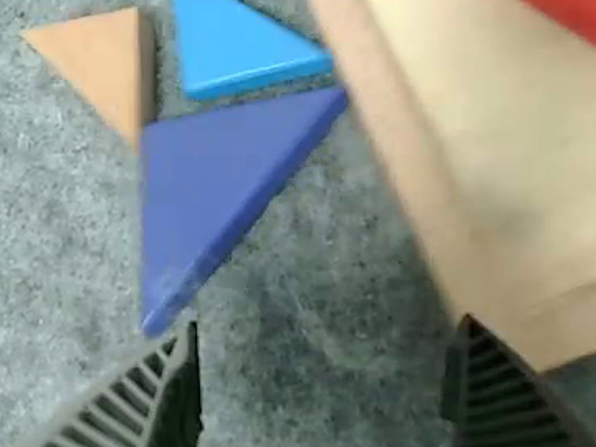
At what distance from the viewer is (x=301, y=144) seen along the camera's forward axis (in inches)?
5.32

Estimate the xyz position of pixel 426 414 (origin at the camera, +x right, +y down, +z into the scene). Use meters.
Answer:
(0.023, 0.034, 0.128)

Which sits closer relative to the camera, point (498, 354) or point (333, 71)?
point (498, 354)

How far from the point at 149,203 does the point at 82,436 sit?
5.3 centimetres

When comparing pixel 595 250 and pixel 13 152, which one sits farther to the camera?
pixel 13 152

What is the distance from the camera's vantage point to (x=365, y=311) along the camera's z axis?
13.3cm

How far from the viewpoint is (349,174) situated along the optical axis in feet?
0.458

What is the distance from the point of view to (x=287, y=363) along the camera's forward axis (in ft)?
0.439

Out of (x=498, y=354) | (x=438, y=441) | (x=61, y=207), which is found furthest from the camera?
(x=61, y=207)

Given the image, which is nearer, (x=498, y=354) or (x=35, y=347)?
(x=498, y=354)

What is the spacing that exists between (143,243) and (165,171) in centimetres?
1.5

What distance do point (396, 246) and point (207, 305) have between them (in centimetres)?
3.8

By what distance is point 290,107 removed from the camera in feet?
0.445

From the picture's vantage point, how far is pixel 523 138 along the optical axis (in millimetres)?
134

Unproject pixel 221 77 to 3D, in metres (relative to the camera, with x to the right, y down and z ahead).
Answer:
(-0.015, -0.029, 0.142)

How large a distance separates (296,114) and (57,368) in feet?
0.232

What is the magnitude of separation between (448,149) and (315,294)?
1.46 inches

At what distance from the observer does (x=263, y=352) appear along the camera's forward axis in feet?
0.443

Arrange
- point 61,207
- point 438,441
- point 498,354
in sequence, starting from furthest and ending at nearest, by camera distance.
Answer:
point 61,207 > point 438,441 > point 498,354

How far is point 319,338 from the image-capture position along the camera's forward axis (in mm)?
134

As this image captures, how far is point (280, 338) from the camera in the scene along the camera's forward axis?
0.443ft

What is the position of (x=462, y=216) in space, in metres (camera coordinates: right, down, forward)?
(0.029, -0.001, 0.129)

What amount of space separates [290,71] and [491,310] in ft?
0.194
